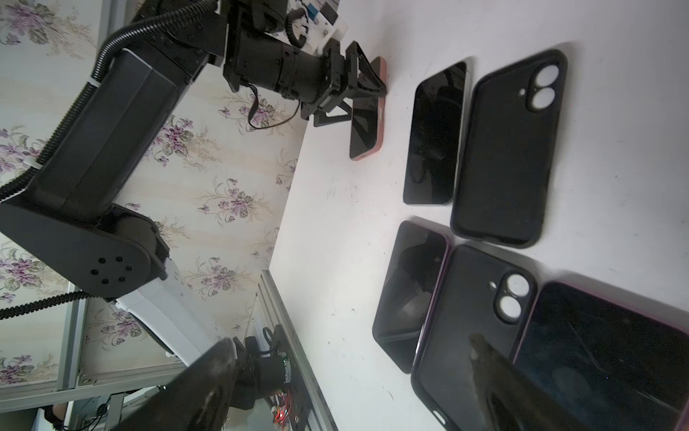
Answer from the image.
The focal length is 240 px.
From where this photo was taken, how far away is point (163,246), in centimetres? Approx. 32.8 cm
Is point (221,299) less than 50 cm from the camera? Nope
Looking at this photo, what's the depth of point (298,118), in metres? Approx. 0.676 m
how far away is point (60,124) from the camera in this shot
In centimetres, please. Approx. 21.9 cm
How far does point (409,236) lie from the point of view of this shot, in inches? Approx. 11.2 in
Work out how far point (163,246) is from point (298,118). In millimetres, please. Approx. 467 mm
